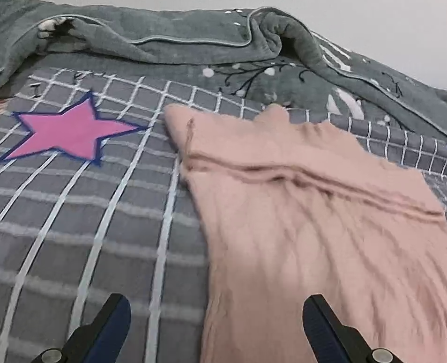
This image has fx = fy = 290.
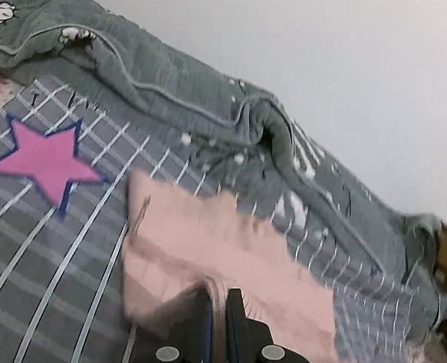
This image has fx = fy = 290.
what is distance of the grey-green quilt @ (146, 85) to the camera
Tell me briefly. It's roughly 0.494 m from the lens.
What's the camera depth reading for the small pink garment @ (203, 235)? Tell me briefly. Depth: 0.395 m.
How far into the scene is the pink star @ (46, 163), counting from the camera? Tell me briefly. Approximately 0.316 m.
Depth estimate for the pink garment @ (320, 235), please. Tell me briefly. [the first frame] Depth: 0.207 m.
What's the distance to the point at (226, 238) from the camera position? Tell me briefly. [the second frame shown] Roughly 0.444 m from the viewpoint.
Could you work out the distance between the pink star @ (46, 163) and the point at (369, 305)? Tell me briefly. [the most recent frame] 0.752 m
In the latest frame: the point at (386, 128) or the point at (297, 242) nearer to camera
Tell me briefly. I'd say the point at (297, 242).
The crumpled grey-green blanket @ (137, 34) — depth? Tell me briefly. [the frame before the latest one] 0.456 m.
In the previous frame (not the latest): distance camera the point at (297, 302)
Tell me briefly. Depth: 0.155 m.
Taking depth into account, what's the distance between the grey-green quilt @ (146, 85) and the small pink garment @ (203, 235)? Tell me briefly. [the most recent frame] The distance is about 0.292 m.
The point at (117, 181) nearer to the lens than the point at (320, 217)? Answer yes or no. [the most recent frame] Yes.
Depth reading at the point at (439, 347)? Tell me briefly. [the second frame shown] Depth: 0.702 m.
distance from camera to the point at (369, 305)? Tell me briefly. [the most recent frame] The point at (369, 305) sits about 0.620 m away.
